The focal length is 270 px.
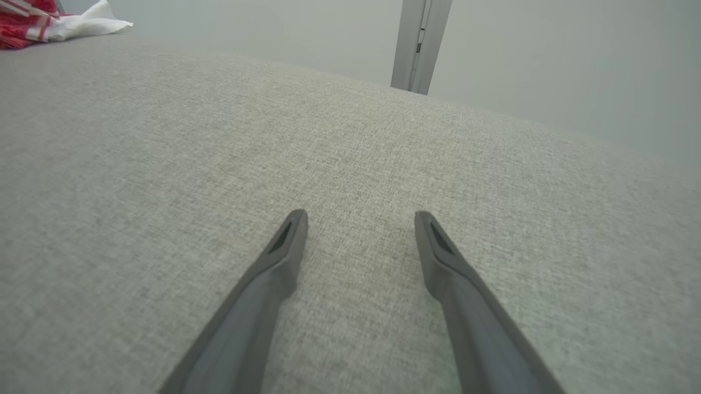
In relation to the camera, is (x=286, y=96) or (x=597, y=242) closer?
(x=597, y=242)

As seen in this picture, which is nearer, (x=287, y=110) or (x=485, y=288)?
(x=485, y=288)

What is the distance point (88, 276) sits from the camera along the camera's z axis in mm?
91

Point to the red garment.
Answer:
(21,25)

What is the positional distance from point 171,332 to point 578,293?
14.1 centimetres

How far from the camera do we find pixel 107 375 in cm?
7.1

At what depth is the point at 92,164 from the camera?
0.428 feet

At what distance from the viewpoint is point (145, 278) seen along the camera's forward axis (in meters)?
0.092

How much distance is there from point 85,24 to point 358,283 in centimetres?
47.1

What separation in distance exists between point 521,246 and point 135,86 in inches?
10.49

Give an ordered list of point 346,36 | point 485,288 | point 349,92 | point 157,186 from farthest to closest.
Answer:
point 346,36 > point 349,92 > point 157,186 > point 485,288

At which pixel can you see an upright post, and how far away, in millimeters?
(419, 44), 483 millimeters

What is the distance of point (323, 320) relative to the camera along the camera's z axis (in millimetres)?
86

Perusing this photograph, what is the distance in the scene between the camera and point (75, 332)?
0.256ft

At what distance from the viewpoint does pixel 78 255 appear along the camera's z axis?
9.6 cm

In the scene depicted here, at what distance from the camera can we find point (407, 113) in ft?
0.633

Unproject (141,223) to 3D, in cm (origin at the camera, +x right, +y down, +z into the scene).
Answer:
(-8.4, 1.2, 10.7)

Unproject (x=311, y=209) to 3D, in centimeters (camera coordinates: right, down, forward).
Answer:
(-1.7, 0.6, 11.8)

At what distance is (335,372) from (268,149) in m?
0.112
